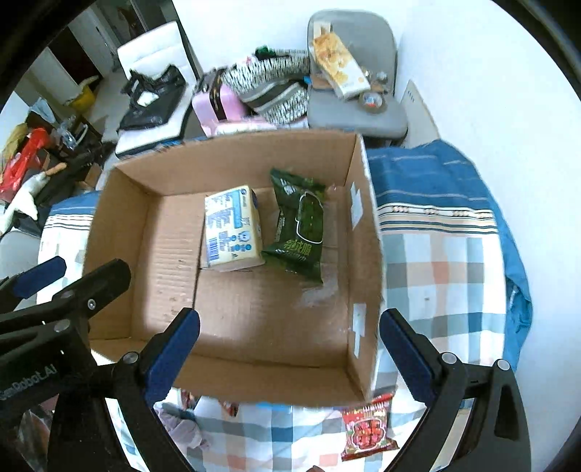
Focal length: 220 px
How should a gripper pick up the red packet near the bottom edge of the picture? Grip it gently so that the packet isn't crushed or torn.
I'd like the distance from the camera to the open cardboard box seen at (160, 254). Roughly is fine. roughly 0.29 metres
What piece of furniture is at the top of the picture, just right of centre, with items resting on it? Chair
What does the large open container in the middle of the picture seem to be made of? It seems to be made of brown corrugated cardboard.
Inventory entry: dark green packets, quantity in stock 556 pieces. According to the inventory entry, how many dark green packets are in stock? 556 pieces
